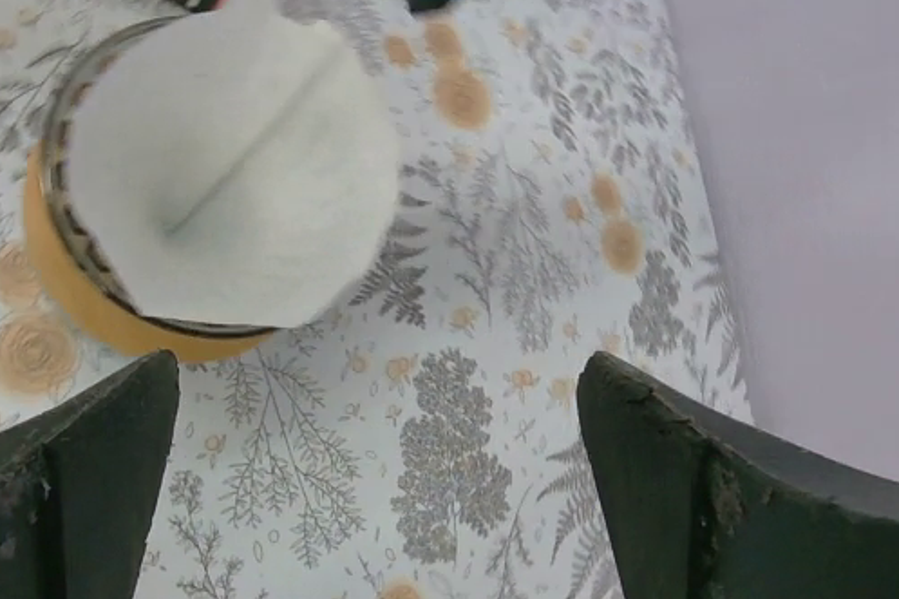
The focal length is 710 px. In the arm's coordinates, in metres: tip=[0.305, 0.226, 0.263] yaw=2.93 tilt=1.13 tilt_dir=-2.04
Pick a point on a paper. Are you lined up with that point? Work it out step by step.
Paper: at (234, 158)
Going straight down, the gripper lands at: (140, 398)
Offset right in the image ≈ 0.004 m
Offset up in the image ≈ 0.087 m
Image right, in the arm's axes = (cos(yaw), sin(yaw)) = (cos(2.93), sin(2.93)) = (-0.978, 0.210)
Image up, in the arm's axes = (-sin(yaw), cos(yaw)) = (-0.210, -0.978)
Move = offset right × image right + offset up × image up = 0.004 × (-0.978, 0.210) + 0.087 × (-0.210, -0.978) = (-0.022, -0.084) m
New position = tip + move = (0.305, 0.226) + (-0.022, -0.084) = (0.283, 0.142) m
Length of the move = √((-0.022)² + (-0.084)²) = 0.087 m
Lined up (within 0.02 m)? 0.087 ≥ 0.02, so no
